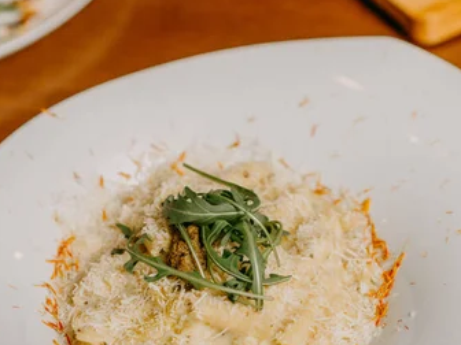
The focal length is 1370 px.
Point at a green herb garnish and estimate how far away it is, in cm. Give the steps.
Pixel: (217, 240)
Opposite edges: (117, 225), (275, 251)
Size in pixels = sqrt((275 - 117)^2 + (251 - 225)^2) = 160 px
Real size: about 7.6 cm
Distance from the camera = focal length * real size / size in pixels = 1370 * 7.6 / 160 = 65.1 cm
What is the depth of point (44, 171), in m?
0.711
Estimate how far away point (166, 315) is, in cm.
63.9
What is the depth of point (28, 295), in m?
0.664
